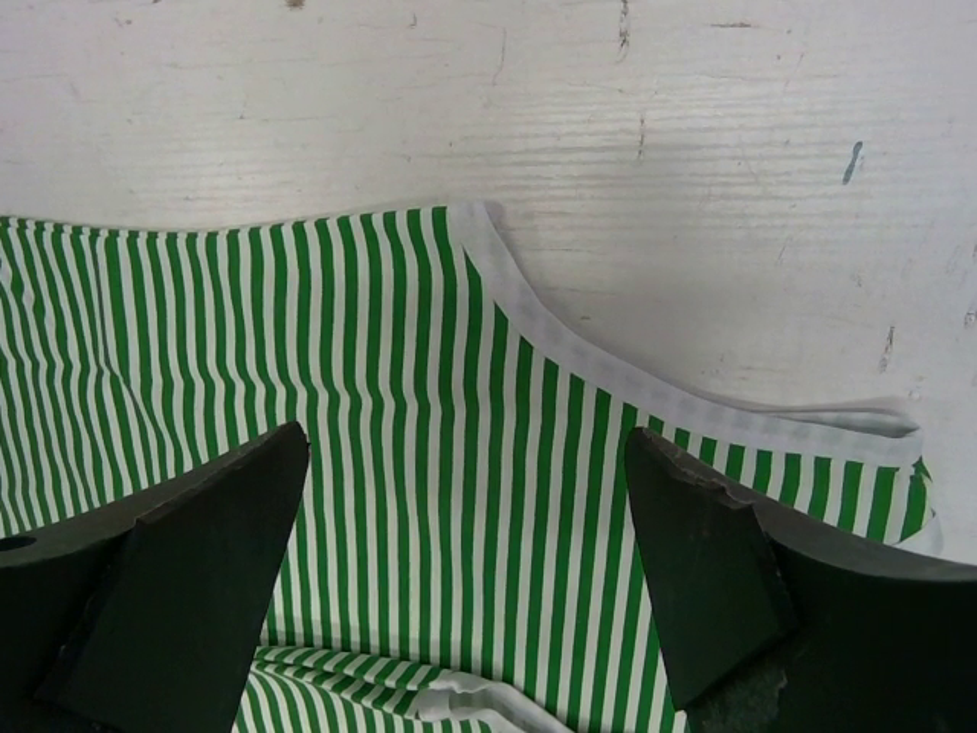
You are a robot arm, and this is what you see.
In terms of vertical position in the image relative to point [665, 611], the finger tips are further up.
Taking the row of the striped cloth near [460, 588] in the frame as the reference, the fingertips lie above it.
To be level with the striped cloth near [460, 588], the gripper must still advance 0.4 inches.
